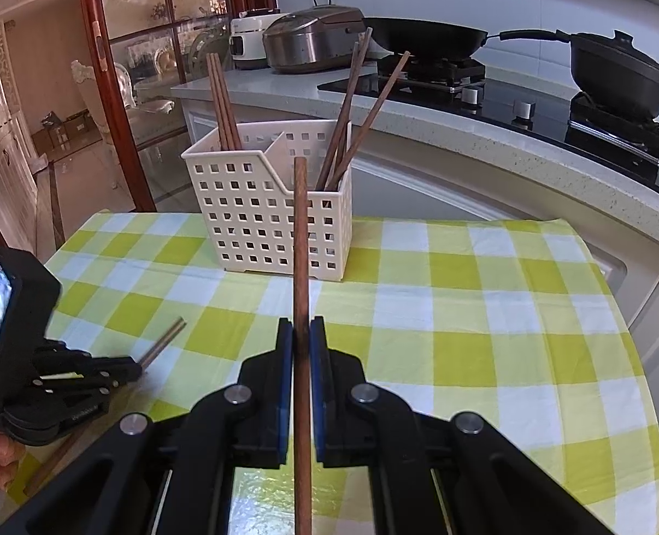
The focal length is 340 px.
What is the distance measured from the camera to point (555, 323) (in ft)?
0.929

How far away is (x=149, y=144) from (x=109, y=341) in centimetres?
127.4

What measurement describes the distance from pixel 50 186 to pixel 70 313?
367.3cm

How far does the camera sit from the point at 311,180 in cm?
35.4

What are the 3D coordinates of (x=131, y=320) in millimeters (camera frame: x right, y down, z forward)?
(-213, 61, 318)

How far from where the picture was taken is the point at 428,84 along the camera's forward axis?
0.640m

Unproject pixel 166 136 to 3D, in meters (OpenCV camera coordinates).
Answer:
(-0.726, -0.585, 1.310)

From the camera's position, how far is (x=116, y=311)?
1.076ft

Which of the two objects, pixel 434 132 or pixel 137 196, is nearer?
pixel 434 132

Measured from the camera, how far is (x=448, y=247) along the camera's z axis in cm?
38.3

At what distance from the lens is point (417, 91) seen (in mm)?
610

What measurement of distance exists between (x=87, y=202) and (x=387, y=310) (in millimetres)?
2860

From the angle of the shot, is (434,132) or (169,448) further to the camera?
(434,132)

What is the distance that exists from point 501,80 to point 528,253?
2.365 feet

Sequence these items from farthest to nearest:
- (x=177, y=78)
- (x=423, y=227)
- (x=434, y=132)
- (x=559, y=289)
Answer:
(x=177, y=78) > (x=434, y=132) > (x=423, y=227) > (x=559, y=289)

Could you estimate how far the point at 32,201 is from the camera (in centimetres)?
213.4

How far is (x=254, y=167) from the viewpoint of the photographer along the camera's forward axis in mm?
273

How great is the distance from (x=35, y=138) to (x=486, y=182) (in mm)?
5705

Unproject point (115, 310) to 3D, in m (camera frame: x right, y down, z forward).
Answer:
(-0.243, 0.053, 0.329)

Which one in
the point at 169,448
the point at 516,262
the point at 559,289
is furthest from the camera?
the point at 516,262

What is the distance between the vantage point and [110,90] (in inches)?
38.14

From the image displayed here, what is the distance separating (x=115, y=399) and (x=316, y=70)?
97.6 centimetres
